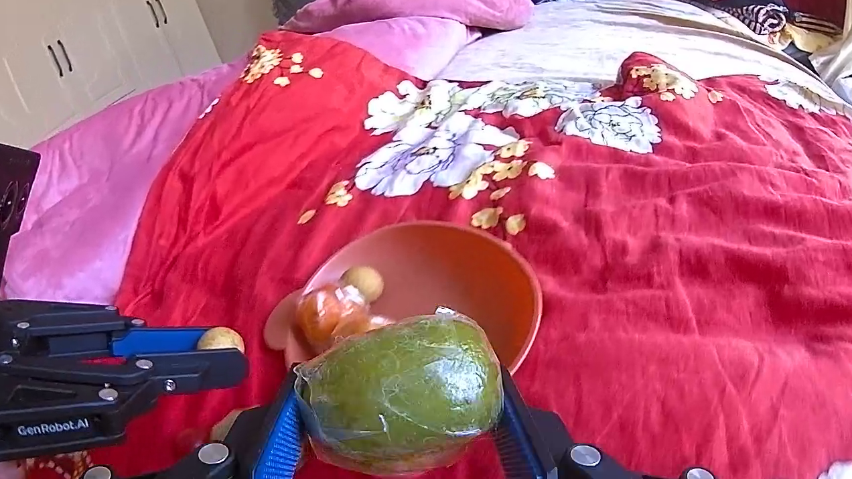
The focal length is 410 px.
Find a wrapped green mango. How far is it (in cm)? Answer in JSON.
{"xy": [399, 394], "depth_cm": 8.7}
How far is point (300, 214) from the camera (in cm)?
36.3
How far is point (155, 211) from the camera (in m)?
0.38
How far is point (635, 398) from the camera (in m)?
0.15
